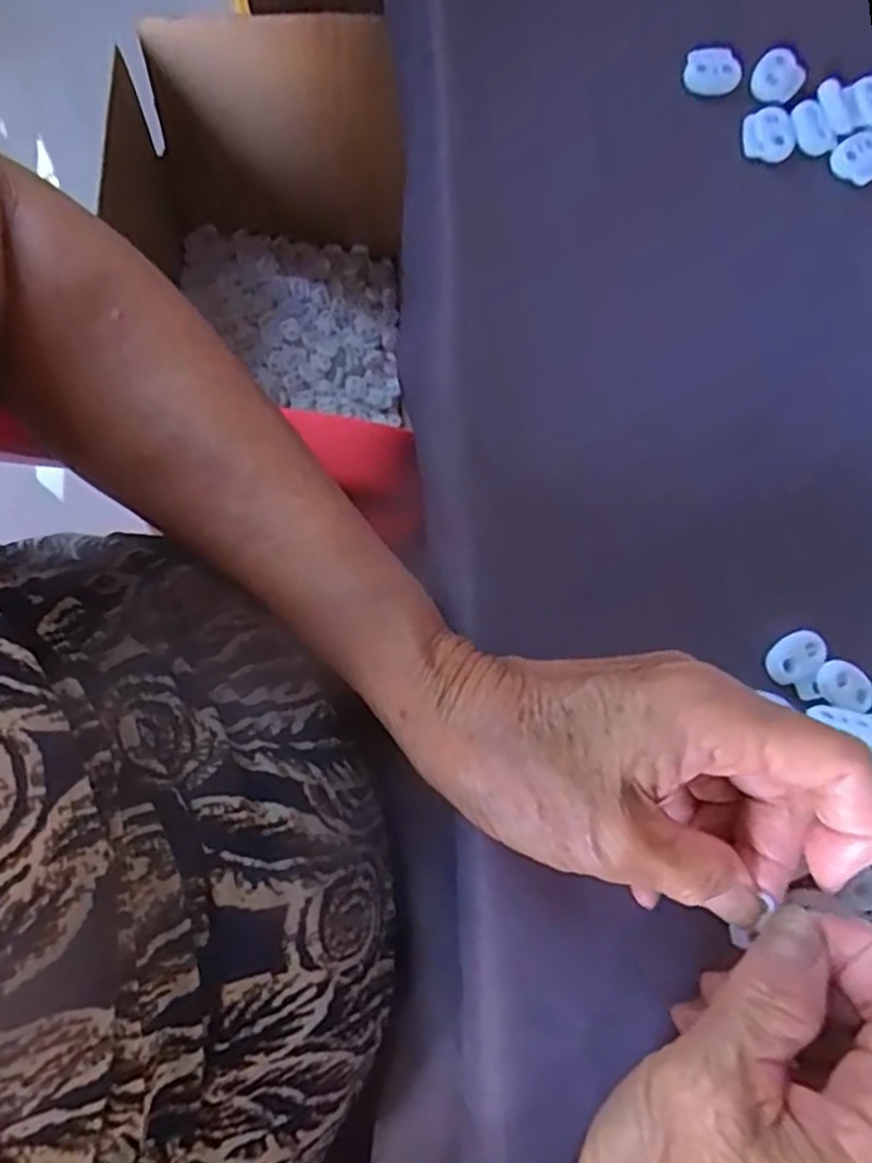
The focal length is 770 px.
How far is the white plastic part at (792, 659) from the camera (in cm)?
27.4
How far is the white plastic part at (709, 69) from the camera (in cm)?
31.8
